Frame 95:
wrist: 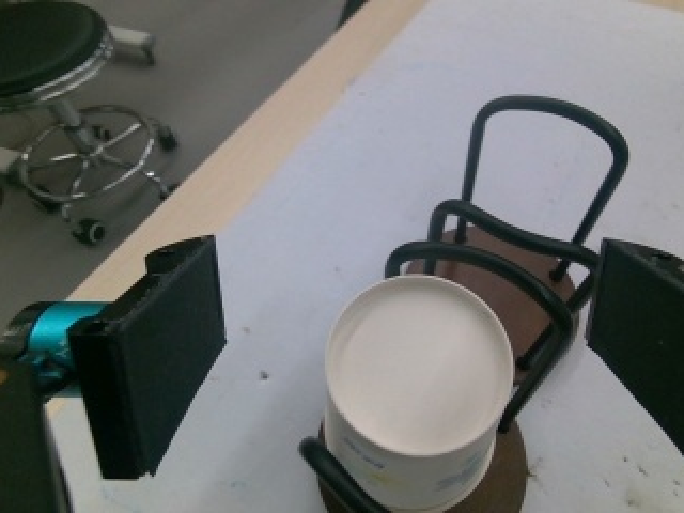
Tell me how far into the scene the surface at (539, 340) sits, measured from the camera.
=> Around 0.226m.
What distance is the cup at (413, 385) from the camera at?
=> Around 0.127m.
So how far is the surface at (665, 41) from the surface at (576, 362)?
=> Around 0.360m.
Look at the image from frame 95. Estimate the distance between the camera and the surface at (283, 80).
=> Around 1.416m.
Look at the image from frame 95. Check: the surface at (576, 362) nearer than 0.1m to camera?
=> No.
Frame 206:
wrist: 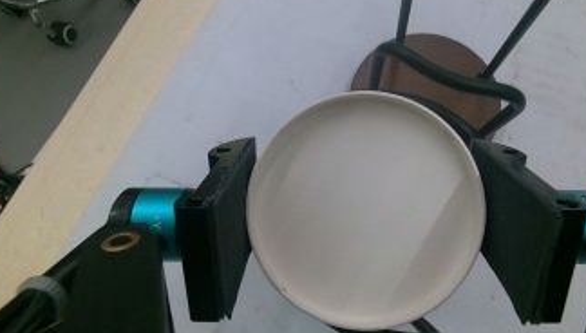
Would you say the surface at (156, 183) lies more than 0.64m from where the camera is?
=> No.
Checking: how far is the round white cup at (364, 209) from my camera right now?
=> Around 0.094m.
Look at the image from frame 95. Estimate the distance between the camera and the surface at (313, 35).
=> Around 1.533m.
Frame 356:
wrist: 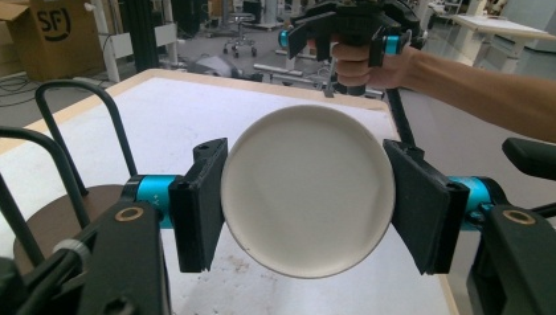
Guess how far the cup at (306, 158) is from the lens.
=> Around 0.095m.
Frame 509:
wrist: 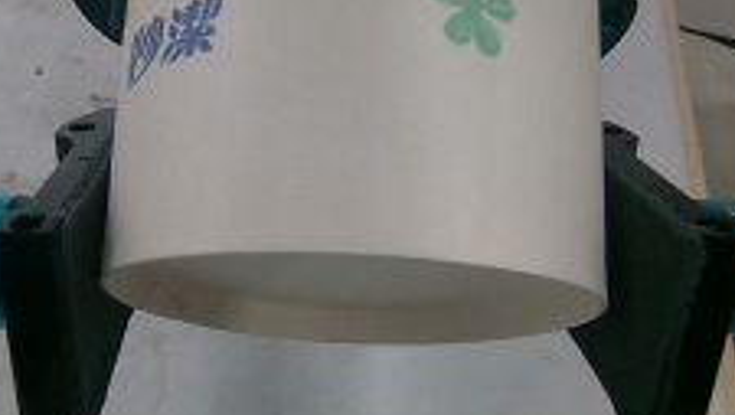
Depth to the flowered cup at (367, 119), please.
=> Around 0.053m.
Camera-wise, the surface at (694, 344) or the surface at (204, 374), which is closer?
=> The surface at (694, 344).
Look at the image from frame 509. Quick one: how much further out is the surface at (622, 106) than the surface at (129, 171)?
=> Around 0.155m.
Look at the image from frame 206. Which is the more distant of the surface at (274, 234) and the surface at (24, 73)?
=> The surface at (24, 73).
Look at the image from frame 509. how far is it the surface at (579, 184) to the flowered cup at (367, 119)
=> Around 0.022m.
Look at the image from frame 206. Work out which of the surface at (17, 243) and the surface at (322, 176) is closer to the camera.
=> The surface at (322, 176).
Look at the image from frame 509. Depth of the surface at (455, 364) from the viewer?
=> Around 0.182m.
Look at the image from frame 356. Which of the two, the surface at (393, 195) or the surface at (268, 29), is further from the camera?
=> The surface at (268, 29).
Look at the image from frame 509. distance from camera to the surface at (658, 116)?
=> Around 0.217m.
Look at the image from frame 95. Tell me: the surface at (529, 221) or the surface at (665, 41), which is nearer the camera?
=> The surface at (529, 221).
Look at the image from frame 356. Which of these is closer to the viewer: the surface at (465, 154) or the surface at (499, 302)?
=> The surface at (499, 302).
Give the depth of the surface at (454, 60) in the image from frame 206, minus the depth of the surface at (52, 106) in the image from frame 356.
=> -1.515m.
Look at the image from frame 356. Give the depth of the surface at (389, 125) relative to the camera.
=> Around 0.528m.
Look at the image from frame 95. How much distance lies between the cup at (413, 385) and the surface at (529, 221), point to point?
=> Around 0.235m.
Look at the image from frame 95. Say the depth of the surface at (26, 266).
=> Around 1.160m.
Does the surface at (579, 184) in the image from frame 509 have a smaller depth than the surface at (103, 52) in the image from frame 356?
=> Yes.
